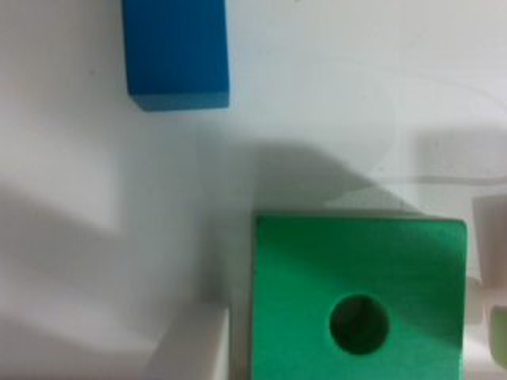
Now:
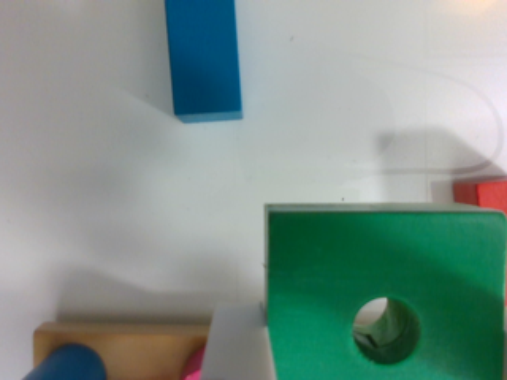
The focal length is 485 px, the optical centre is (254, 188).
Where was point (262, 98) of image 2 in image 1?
[255, 80]
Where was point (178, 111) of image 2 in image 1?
[134, 90]
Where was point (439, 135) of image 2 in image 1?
[495, 136]
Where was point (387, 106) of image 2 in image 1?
[426, 95]
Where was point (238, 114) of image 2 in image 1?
[223, 100]
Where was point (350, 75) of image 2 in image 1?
[377, 51]
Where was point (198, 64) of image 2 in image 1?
[166, 21]
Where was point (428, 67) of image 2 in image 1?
[481, 43]
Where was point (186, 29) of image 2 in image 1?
out of view
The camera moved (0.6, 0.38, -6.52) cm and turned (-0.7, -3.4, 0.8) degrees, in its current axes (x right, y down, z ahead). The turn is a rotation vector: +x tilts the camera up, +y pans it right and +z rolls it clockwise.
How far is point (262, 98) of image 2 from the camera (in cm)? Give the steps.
Match in image 1: (255, 80)
Lens distortion: small
Without the rotation = (255, 80) rotated by (0.7, 3.4, -0.8) degrees = (282, 73)
Disparity in y = 73 - 98 = -25 px
Pixels from centre = 73 - 188 = -115 px
Depth = (focal length * move down - pixels from centre * move ahead) / disparity = (485 * 0.38 - (-115) * (-6.52)) / (-25) = (184.3 - 749.8) / (-25) = -565.5 / (-25) = 22.6 cm
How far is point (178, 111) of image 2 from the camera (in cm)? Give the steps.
Match in image 1: (134, 90)
Lens distortion: small
Without the rotation = (134, 90) rotated by (0.7, 3.4, -0.8) degrees = (162, 87)
Disparity in y = 87 - 111 = -24 px
Pixels from centre = 87 - 188 = -101 px
Depth = (focal length * move down - pixels from centre * move ahead) / disparity = (485 * 0.38 - (-101) * (-6.52)) / (-24) = (184.3 - 658.52) / (-24) = -474.22 / (-24) = 19.8 cm
